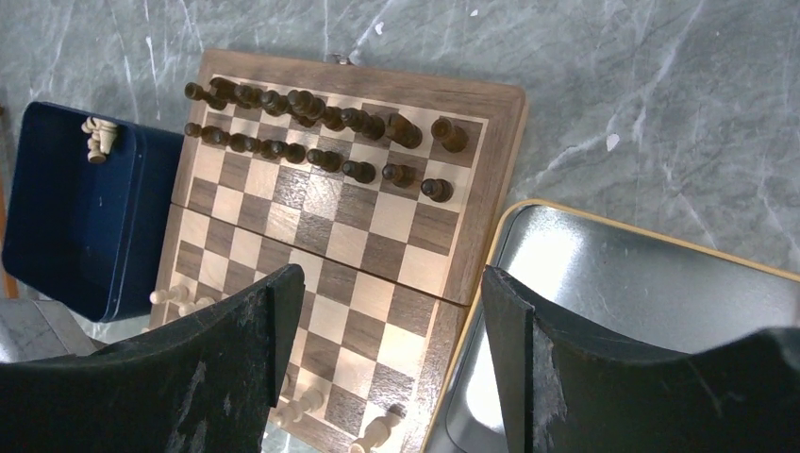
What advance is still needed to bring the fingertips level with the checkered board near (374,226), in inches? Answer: 4.2 in
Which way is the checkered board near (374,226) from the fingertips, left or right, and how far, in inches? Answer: 0.7 in left
